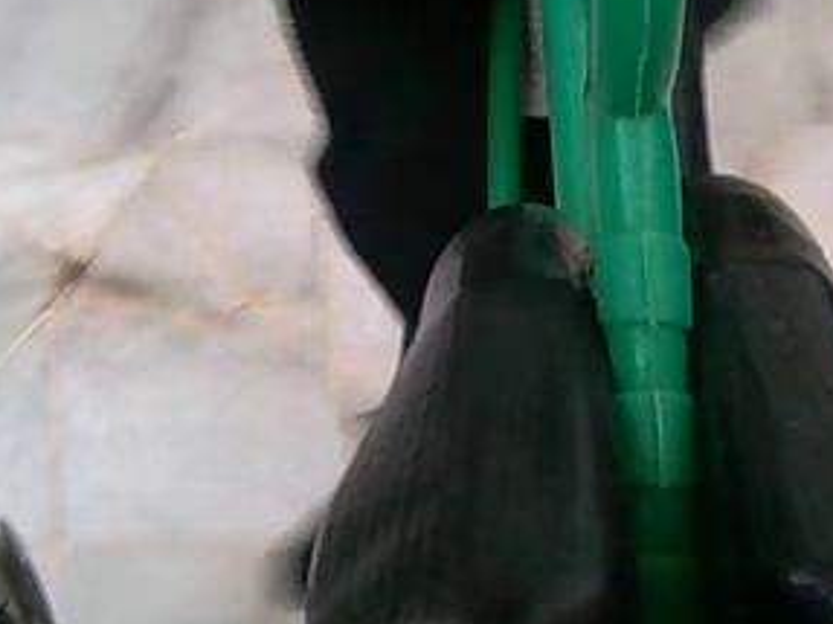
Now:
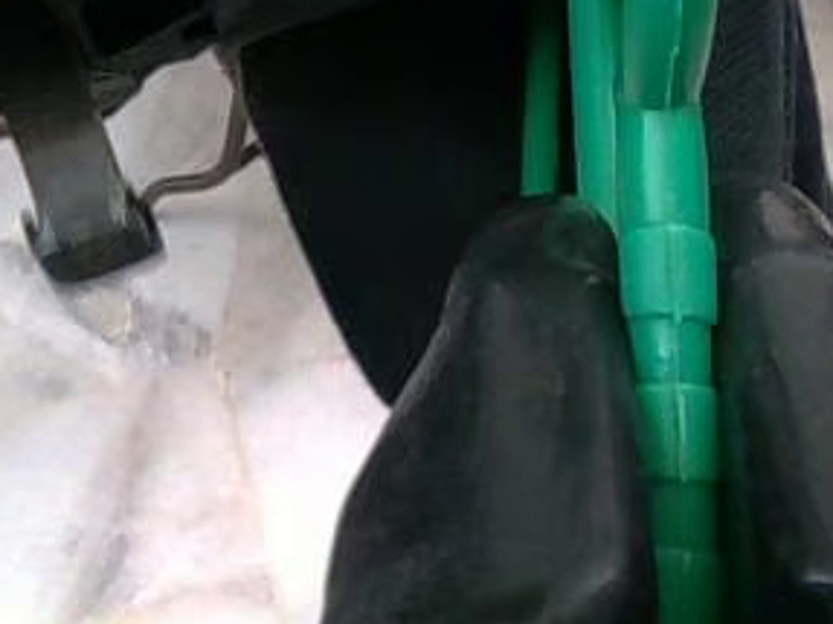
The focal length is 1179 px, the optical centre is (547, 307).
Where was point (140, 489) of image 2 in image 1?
[194, 37]
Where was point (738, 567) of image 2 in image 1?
on the gripper
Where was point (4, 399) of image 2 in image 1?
out of view
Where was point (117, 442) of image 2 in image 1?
out of view
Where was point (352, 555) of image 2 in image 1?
on the gripper
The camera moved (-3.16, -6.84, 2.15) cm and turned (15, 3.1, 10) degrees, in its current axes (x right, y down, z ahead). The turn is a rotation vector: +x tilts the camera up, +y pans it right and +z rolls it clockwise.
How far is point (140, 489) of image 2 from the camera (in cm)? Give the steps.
Same point in image 1: (194, 37)
Lens distortion: small
Without the rotation = (194, 37) rotated by (-15, -3.1, -10) degrees = (115, 417)
Shift in y = 417 - 489 = -72 px
Pixels from centre = 417 - 307 = 110 px
Depth = (focal length * move down - pixels from centre * move ahead) / shift = (1179 * (-6.84) - 110 * 2.15) / (-72) = (-8064.36 - 236.5) / (-72) = -8300.86 / (-72) = 115.3 cm
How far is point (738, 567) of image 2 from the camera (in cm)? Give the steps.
Same point in image 1: it moves with the camera, so can't triangulate
Depth ≈ 6.4 cm
